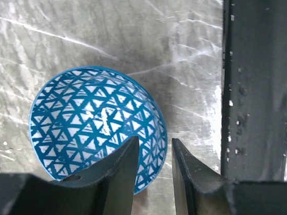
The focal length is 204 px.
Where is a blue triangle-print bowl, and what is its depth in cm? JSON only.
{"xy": [91, 132], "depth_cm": 21.0}
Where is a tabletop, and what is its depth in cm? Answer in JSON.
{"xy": [168, 54], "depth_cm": 19.9}
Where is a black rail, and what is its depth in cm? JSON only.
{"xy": [267, 96], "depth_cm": 19.9}
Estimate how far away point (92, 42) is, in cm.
20.2
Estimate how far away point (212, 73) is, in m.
0.200
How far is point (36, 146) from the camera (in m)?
0.174
